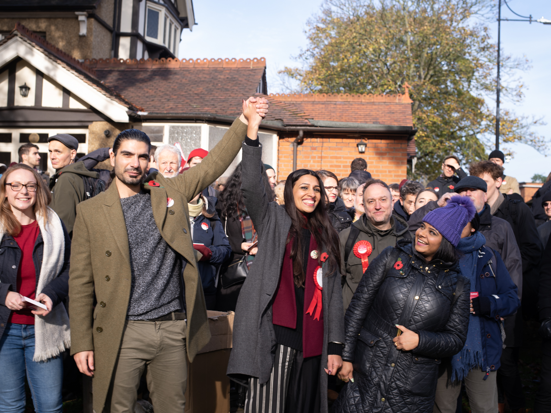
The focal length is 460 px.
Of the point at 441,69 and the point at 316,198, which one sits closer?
the point at 316,198

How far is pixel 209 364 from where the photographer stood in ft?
13.7

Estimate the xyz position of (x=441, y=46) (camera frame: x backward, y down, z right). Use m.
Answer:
(-27.03, -9.36, 9.72)

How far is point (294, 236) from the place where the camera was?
10.6 ft

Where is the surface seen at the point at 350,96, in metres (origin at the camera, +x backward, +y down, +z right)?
(-15.04, -3.58, 2.45)

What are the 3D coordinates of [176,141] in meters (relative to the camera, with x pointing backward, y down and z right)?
(-12.24, -1.72, -2.63)

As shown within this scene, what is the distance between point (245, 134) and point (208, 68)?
1309 cm

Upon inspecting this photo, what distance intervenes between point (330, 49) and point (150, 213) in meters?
27.8

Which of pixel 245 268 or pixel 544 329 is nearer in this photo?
pixel 544 329

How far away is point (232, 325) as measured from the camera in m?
4.34

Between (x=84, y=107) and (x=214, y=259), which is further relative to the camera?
(x=84, y=107)

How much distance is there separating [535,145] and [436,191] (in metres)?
24.9

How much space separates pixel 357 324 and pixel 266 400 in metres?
0.82

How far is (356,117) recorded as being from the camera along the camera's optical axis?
13727 mm

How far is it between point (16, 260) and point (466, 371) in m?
3.45

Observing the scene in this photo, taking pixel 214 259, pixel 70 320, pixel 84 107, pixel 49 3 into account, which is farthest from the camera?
pixel 49 3

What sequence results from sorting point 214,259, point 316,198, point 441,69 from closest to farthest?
1. point 316,198
2. point 214,259
3. point 441,69

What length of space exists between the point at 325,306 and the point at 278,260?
488mm

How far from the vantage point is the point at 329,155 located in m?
13.0

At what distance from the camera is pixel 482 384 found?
376 centimetres

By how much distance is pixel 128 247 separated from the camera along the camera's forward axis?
9.22ft

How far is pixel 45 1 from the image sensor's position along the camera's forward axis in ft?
56.4

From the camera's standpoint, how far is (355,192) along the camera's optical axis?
19.9 feet
